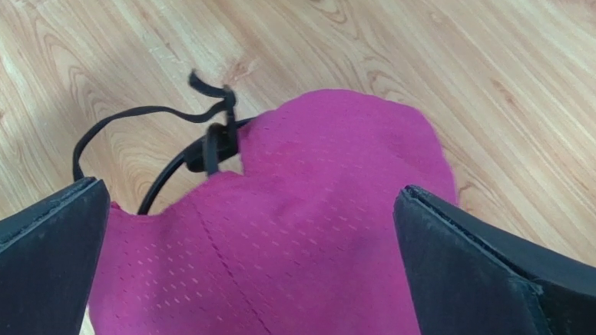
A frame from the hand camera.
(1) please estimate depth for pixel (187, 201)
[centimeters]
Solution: Approximately 16.5 cm.
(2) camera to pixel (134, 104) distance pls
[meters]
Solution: Pixel (134, 104) sits about 0.423 m away.
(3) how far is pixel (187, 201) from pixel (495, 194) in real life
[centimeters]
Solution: My estimate is 29.9 cm.
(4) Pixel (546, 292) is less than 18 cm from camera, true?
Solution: yes
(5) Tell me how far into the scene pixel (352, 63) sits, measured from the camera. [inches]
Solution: Close to 16.4 in.
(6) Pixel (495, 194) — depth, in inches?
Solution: Approximately 15.6 in.
